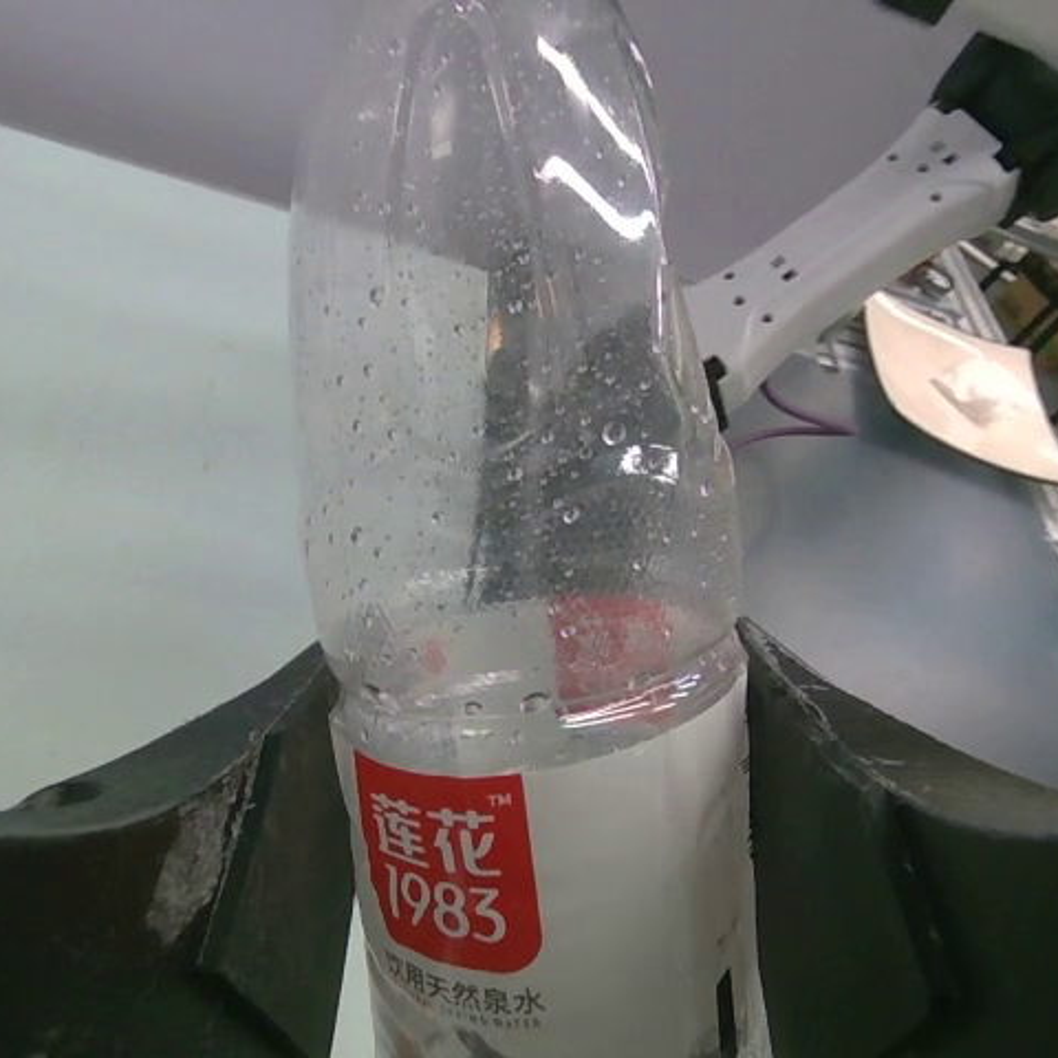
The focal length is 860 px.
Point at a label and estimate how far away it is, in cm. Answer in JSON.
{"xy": [558, 913], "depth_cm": 10.4}
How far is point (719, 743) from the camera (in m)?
0.11
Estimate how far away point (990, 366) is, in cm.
89.2
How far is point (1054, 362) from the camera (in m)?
2.75
